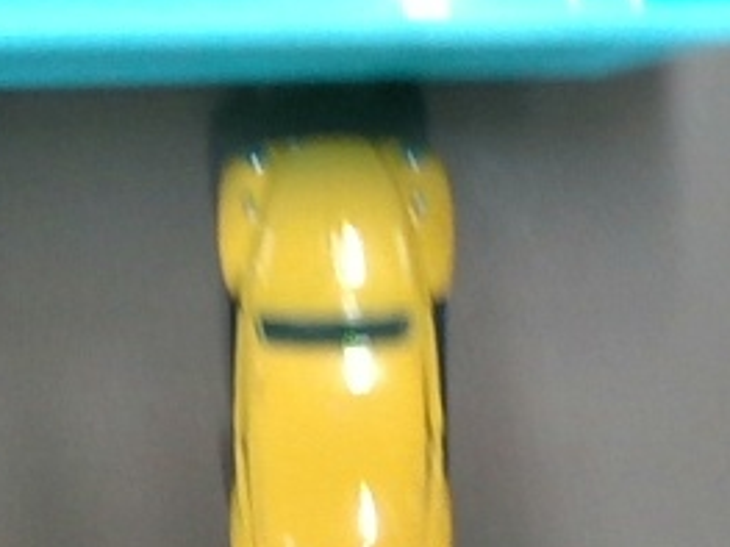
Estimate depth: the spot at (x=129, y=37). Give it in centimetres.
approx. 14.3 centimetres
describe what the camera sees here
A blurry close-up from above of a yellow toy car on a grey surface, with a teal object across the top of the frame.
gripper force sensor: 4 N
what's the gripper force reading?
4 N
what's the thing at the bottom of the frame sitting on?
a plain grey surface
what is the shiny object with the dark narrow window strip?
It's a toy car, seen from above.
